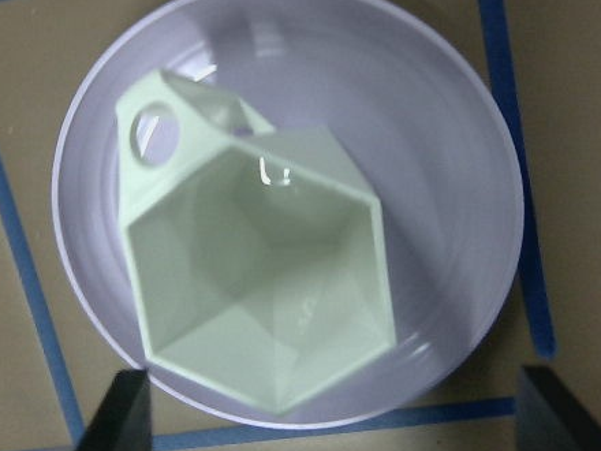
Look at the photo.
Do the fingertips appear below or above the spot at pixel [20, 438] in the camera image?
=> Above
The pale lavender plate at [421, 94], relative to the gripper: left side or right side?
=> Right
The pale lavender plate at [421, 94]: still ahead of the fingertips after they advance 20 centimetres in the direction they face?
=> No
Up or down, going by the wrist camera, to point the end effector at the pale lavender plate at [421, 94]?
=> Up
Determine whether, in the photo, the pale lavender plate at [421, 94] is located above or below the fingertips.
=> Above
